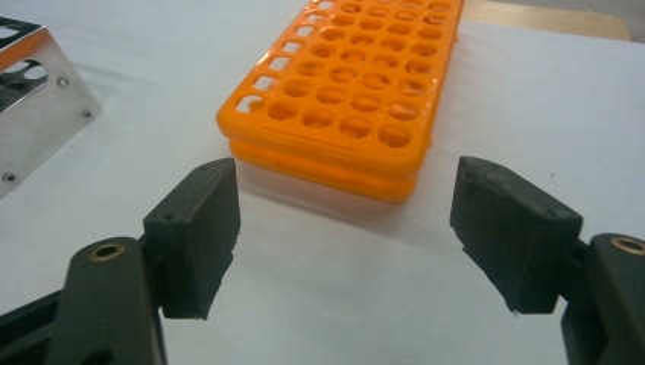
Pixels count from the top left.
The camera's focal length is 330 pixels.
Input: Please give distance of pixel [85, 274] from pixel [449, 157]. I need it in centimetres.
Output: Just about 22 centimetres.
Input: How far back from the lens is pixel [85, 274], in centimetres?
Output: Looks like 6 centimetres.
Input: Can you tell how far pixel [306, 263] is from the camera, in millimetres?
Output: Roughly 187 millimetres.
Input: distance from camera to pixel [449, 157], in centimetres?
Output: About 23 centimetres.
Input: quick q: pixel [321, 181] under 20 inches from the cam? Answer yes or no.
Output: Yes.
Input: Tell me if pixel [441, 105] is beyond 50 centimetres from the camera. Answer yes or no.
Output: No.
